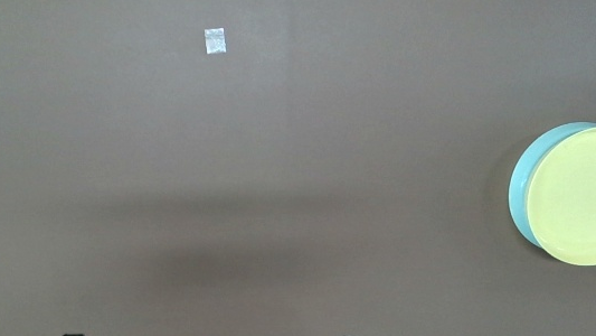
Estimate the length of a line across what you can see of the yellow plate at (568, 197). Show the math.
Actual size ≈ 15.8 cm
Opposite edges: (561, 142), (561, 260)
Apparent size = 260 − 142 = 118 px
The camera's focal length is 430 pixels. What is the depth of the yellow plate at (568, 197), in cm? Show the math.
Depth = focal length × actual size / apparent size = 430 × 15.8 / 118 = 57.6 cm
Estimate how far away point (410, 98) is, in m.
0.561
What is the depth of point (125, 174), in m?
0.566
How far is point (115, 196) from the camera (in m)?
0.571
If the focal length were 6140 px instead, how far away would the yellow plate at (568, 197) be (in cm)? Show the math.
Depth = focal length × actual size / apparent size = 6140 × 15.8 / 118 = 822.1 cm
